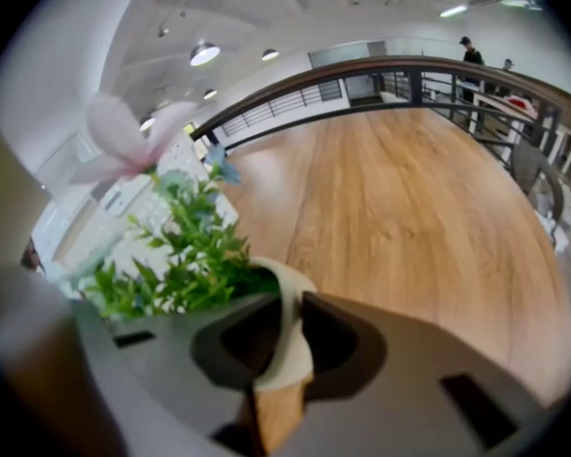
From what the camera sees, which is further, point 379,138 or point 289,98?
point 289,98

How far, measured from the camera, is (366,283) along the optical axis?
0.142 meters

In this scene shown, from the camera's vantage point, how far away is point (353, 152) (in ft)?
0.991

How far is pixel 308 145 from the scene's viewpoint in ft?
1.369

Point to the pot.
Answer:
(289,308)

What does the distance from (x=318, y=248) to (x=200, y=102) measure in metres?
7.237

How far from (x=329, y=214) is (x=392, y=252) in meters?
0.106

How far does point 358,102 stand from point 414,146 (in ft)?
18.215

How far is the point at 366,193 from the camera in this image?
21.5 cm

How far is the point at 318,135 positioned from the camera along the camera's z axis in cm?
44.6

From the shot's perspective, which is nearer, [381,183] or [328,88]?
[381,183]

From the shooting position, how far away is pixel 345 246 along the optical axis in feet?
0.582

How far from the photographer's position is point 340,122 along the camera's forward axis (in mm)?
467

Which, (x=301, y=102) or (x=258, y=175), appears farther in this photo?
(x=301, y=102)

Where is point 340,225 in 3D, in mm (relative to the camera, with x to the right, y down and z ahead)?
(79, -4, 199)

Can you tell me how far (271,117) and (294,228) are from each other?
7020mm

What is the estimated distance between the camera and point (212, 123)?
792 mm

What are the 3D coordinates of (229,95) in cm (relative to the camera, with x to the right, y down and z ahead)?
(-243.3, -553.9, 456.1)
